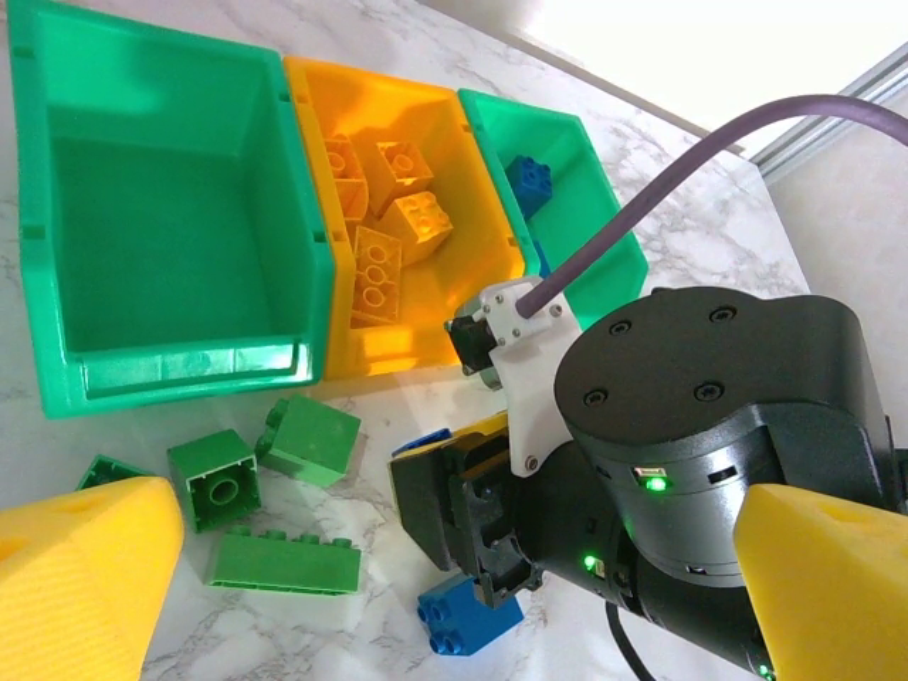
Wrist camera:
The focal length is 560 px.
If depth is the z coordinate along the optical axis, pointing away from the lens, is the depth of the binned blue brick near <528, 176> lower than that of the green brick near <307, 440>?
No
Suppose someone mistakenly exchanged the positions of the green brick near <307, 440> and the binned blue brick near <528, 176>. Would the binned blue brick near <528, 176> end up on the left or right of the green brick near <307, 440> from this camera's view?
Left
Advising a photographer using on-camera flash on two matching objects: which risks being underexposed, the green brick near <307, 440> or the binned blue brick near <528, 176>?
The binned blue brick
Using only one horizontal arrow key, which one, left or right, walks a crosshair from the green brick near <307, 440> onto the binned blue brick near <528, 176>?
Right
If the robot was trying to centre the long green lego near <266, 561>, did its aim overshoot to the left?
No
